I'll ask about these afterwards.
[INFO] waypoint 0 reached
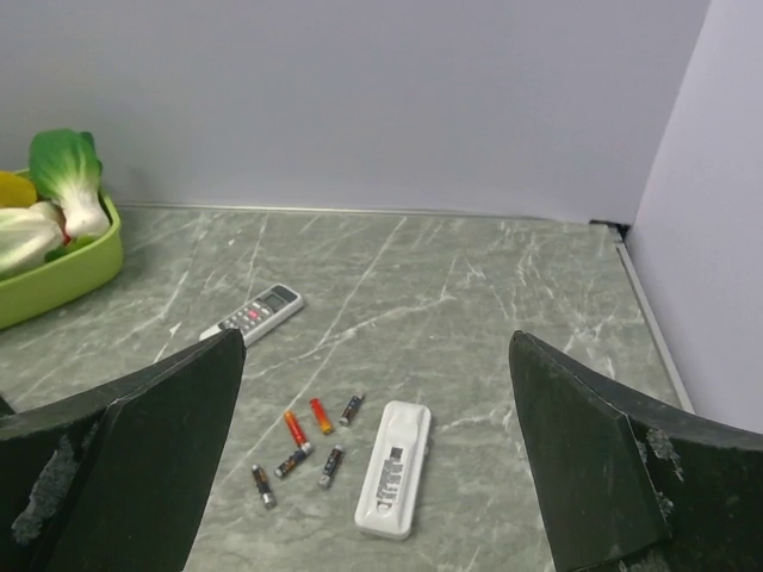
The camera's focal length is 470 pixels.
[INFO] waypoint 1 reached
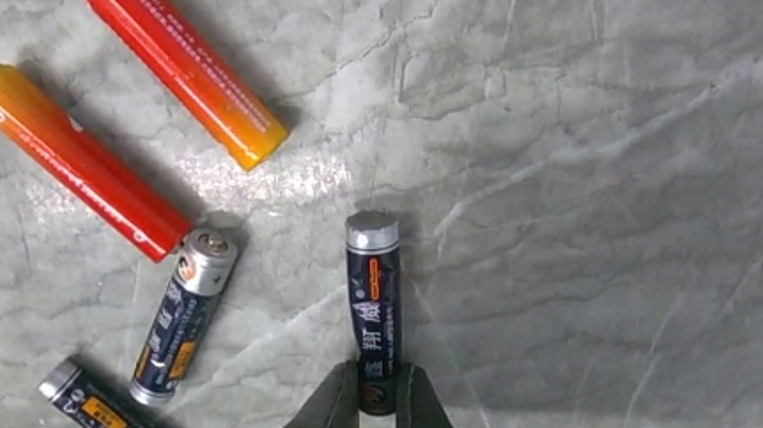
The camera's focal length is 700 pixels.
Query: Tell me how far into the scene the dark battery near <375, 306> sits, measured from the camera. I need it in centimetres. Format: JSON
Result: {"result_cm": 13}
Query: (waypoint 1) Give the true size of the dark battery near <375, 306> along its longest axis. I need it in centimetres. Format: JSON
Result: {"result_cm": 4}
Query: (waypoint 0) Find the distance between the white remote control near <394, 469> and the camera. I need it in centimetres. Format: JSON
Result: {"result_cm": 43}
